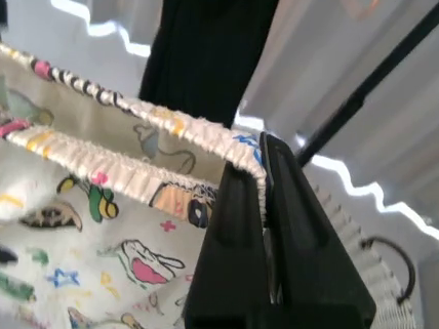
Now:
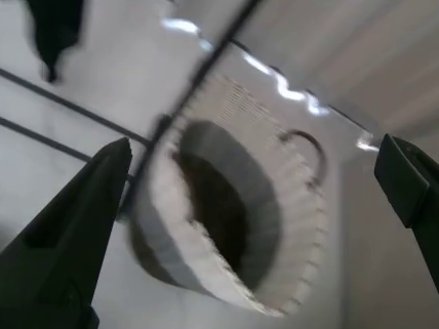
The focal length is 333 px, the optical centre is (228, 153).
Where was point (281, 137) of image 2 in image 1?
[362, 243]
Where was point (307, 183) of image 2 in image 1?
[398, 300]
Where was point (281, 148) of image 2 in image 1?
[365, 254]
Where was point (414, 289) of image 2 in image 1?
out of view
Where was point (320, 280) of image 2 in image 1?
out of view
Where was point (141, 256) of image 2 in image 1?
out of view
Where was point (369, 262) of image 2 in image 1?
out of view
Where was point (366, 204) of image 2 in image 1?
out of view
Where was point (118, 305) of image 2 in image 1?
out of view
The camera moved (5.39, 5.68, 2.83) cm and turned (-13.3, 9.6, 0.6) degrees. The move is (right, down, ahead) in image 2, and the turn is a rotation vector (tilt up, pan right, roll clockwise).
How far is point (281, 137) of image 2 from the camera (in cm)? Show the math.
In image 1: (362, 243)
Lens distortion: small
With the camera's turn undone = (362, 243) rotated by (13.3, -9.6, -0.6) degrees = (298, 160)
Parallax in y = 160 − 137 = 23 px
Pixels from centre = 160 − 153 = 7 px
Depth = (focal length × move down − pixels from centre × move ahead) ÷ parallax = (333 × 5.68 − 7 × 2.83) ÷ 23 = (1891.44 − 19.81) ÷ 23 = 1871.63 ÷ 23 = 81.4 cm
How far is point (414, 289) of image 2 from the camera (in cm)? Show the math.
In image 1: out of view, so can't triangulate
Depth ≈ 108.7 cm
